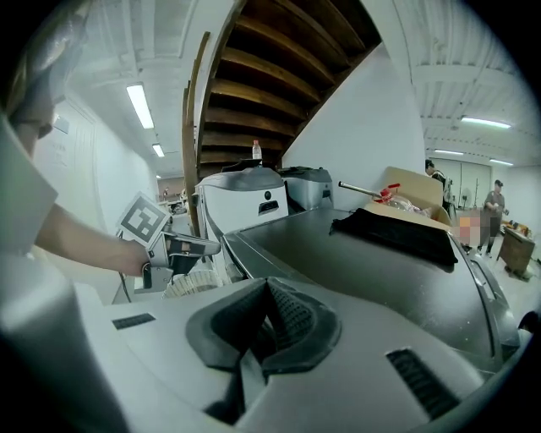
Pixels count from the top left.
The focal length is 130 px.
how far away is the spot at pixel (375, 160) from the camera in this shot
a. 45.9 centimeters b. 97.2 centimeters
b.
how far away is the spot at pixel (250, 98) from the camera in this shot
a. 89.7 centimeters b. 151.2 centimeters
a.
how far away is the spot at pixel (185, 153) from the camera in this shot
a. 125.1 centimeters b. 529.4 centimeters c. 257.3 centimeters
a.
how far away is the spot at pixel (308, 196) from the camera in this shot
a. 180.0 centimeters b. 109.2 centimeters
b.
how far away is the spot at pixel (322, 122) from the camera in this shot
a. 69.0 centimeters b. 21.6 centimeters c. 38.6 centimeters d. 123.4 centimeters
d.
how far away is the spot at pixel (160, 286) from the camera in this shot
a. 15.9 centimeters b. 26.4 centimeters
a.
